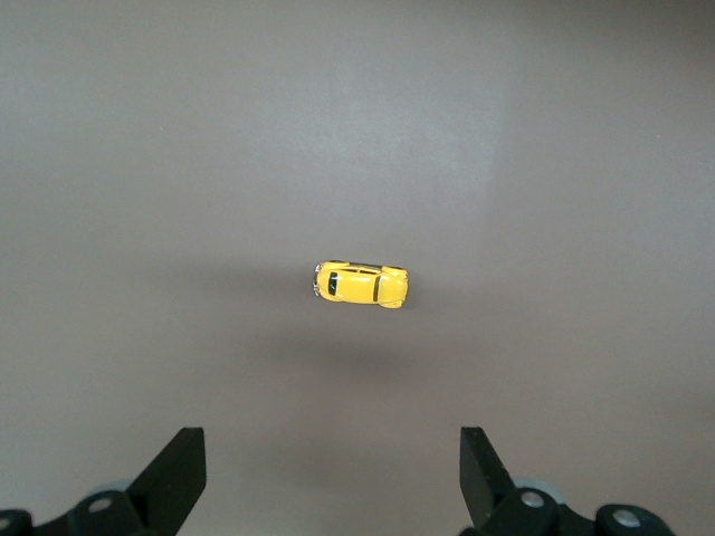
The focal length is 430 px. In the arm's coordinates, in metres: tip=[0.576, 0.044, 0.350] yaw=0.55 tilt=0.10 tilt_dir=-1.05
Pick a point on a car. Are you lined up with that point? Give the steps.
Car: at (360, 285)
Spot straight below the gripper: (352, 272)
Error right in the image ≈ 0.008 m
Error up in the image ≈ -0.013 m
Image right, in the arm's axes = (cos(yaw), sin(yaw)) = (cos(0.55), sin(0.55)) = (0.853, 0.523)
Image up, in the arm's axes = (-sin(yaw), cos(yaw)) = (-0.523, 0.853)
Move = error right * image right + error up * image up = 0.008 * (0.853, 0.523) + (-0.013) * (-0.523, 0.853) = (0.014, -0.007) m
Goal = tip + move = (0.576, 0.044) + (0.014, -0.007) = (0.590, 0.037) m
Length of the move = sqrt(0.014^2 + (-0.007)^2) = 0.016 m
Lined up (within 0.02 m)? 0.016 < 0.02, so yes
